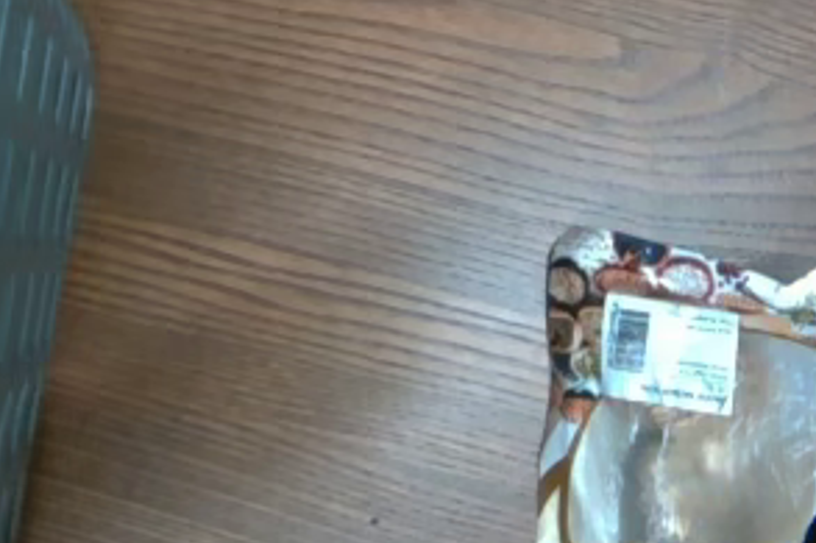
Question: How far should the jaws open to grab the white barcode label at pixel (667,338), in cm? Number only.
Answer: 4.8

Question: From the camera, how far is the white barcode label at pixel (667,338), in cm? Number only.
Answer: 34.0

